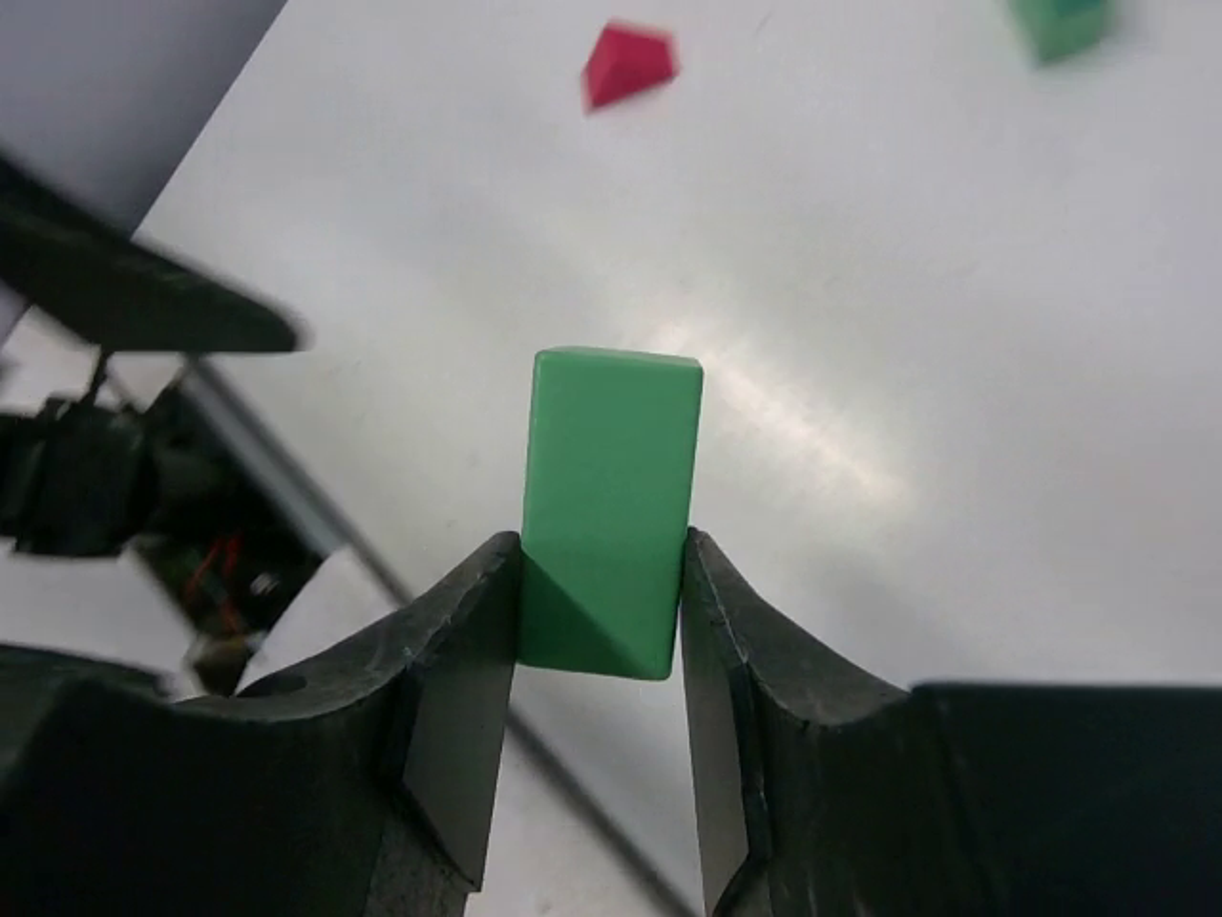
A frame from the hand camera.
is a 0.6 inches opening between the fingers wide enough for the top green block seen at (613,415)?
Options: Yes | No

No

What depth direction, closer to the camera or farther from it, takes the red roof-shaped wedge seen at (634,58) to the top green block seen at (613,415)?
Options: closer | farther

closer

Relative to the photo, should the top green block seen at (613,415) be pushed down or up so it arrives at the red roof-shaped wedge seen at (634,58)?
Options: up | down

up

